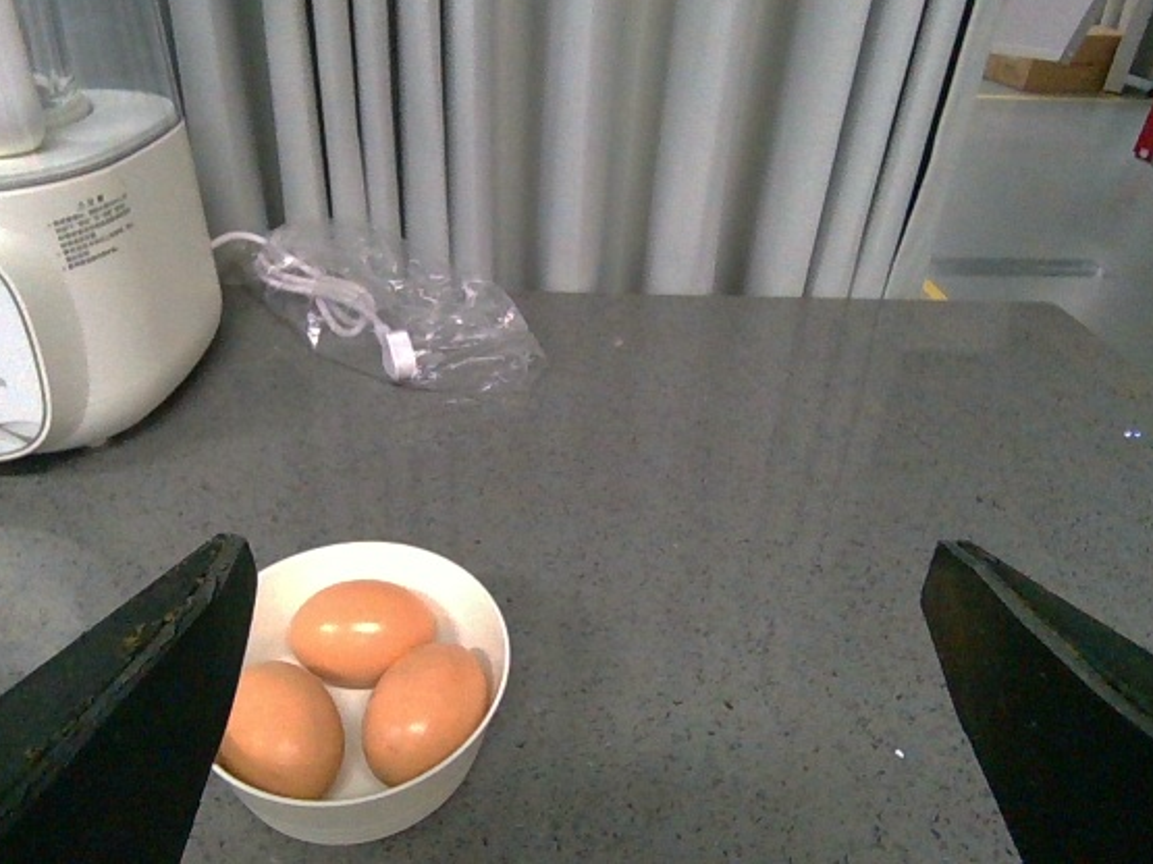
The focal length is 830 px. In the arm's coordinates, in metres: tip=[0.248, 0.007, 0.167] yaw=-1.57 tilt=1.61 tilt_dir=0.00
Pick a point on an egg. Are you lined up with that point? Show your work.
Egg: at (283, 744)
Going straight down, the gripper lands: below the picture
Error right in the picture ≈ -0.088 m
Error up in the picture ≈ 0.111 m
Picture right, in the arm's axes = (cos(yaw), sin(yaw)) = (cos(-1.57), sin(-1.57)) = (0.001, -1.000)
Picture up, in the arm's axes = (-sin(yaw), cos(yaw)) = (1.000, 0.001)
Move = error right × picture right + error up × picture up = -0.088 × (0.001, -1.000) + 0.111 × (1.000, 0.001) = (0.111, 0.088) m
New position = tip + move = (0.248, 0.007) + (0.111, 0.088) = (0.359, 0.095) m
Length of the move = √(0.111² + 0.088²) = 0.142 m
Lined up (within 0.02 m)? 0.142 ≥ 0.02, so no
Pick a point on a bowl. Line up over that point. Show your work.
Bowl: at (362, 811)
Going straight down, the gripper lands: below the picture
Error right in the picture ≈ -0.059 m
Error up in the picture ≈ 0.093 m
Picture right, in the arm's axes = (cos(yaw), sin(yaw)) = (cos(-1.57), sin(-1.57)) = (0.001, -1.000)
Picture up, in the arm's axes = (-sin(yaw), cos(yaw)) = (1.000, 0.001)
Move = error right × picture right + error up × picture up = -0.059 × (0.001, -1.000) + 0.093 × (1.000, 0.001) = (0.093, 0.059) m
New position = tip + move = (0.248, 0.007) + (0.093, 0.059) = (0.341, 0.066) m
Length of the move = √(0.093² + 0.059²) = 0.110 m
Lined up before moving (within 0.02 m)? 0.110 ≥ 0.02, so no
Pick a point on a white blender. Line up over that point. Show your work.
White blender: at (34, 293)
Going straight down, the gripper lands: below the picture
Error right in the picture ≈ -0.243 m
Error up in the picture ≈ 0.297 m
Picture right, in the arm's axes = (cos(yaw), sin(yaw)) = (cos(-1.57), sin(-1.57)) = (0.001, -1.000)
Picture up, in the arm's axes = (-sin(yaw), cos(yaw)) = (1.000, 0.001)
Move = error right × picture right + error up × picture up = -0.243 × (0.001, -1.000) + 0.297 × (1.000, 0.001) = (0.297, 0.243) m
New position = tip + move = (0.248, 0.007) + (0.297, 0.243) = (0.545, 0.250) m
Length of the move = √(0.297² + 0.243²) = 0.384 m
Lined up before moving (within 0.02 m)? 0.384 ≥ 0.02, so no
